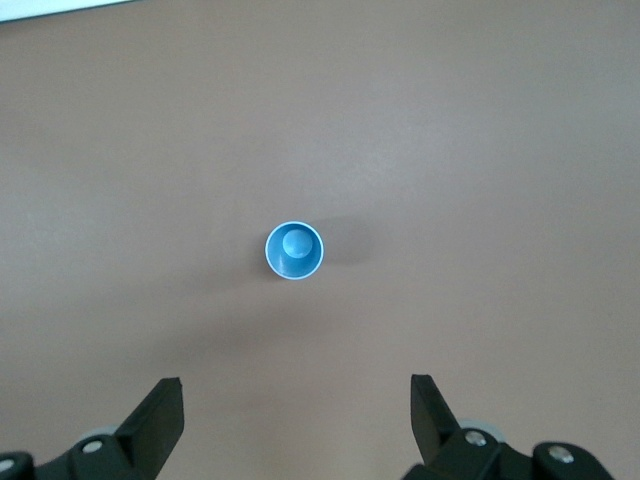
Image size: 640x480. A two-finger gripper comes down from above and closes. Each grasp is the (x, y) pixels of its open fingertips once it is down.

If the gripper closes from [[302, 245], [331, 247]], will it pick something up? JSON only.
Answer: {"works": true}

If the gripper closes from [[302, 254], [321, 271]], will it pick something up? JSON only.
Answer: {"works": true}

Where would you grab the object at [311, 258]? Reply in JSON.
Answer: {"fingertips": [[273, 283], [296, 248]]}

